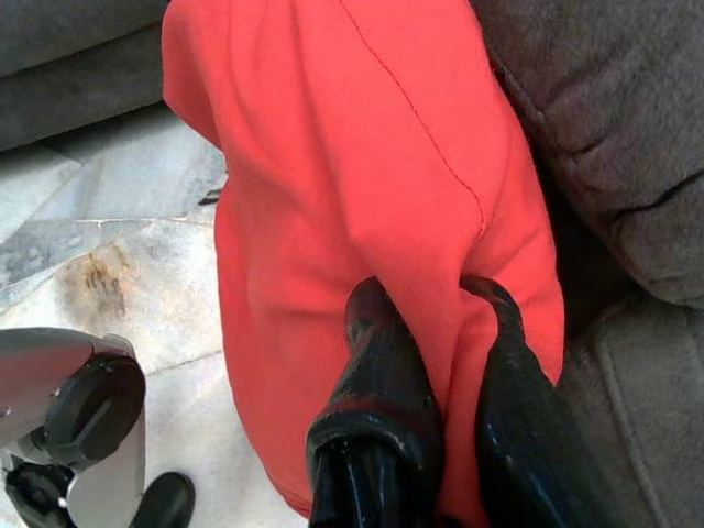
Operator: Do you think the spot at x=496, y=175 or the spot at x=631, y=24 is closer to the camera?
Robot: spot at x=496, y=175
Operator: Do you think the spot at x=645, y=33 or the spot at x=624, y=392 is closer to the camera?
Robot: spot at x=645, y=33
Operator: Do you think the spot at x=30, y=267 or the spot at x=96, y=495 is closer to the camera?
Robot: spot at x=96, y=495
